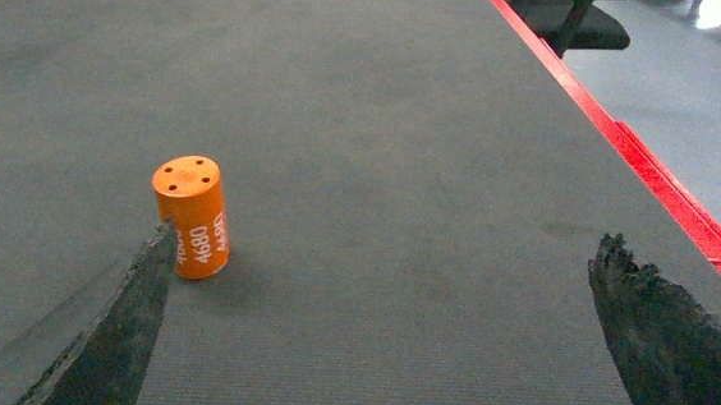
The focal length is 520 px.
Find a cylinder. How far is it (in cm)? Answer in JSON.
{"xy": [186, 182], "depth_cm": 34.1}
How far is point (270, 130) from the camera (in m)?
0.555
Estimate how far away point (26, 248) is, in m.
0.395
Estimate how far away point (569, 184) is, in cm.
48.2
